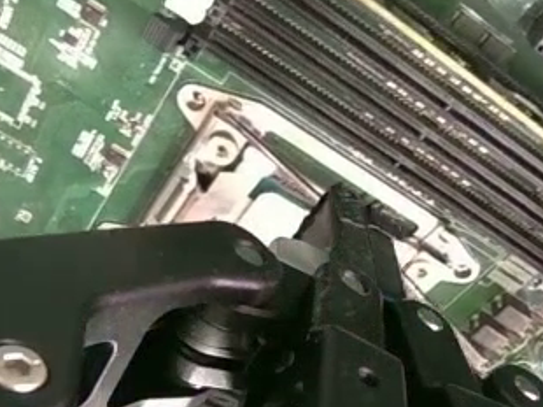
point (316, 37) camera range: 17.7 cm
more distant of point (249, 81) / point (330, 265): Point (249, 81)
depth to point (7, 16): 18.6 cm
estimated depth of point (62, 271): 8.7 cm
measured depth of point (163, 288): 9.4 cm
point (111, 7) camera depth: 18.1 cm
